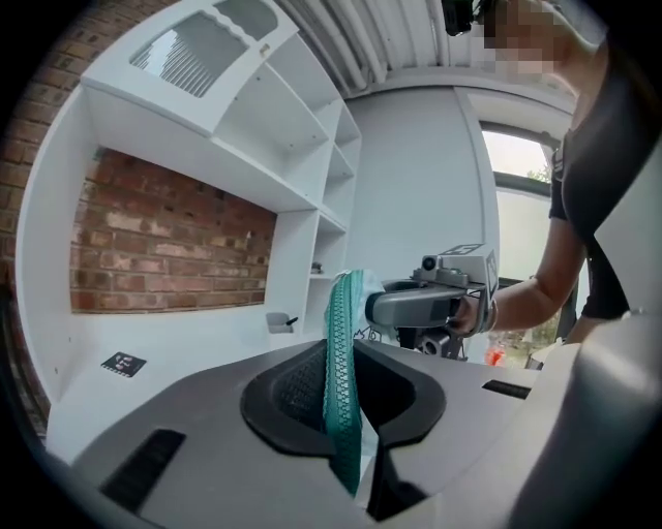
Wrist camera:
**Next: the spot at x=199, y=230 or the spot at x=465, y=236, which is closer to the camera?**
the spot at x=199, y=230

**I'm trying to figure out if the spot at x=444, y=312 or the spot at x=447, y=153 is closer to the camera. Which?**
the spot at x=444, y=312

**From where this photo was taken, how far away is the spot at x=465, y=305 (m)?**
0.133 m

**0.2 m: is the spot at x=272, y=338 farther than that from the camera? Return a boolean.**
true

**So how far is the spot at x=272, y=338 from the spot at x=226, y=132 (m)?**
0.720 m

**What's the distance to the spot at x=226, y=132 from the camera position (m)?**
0.389 m

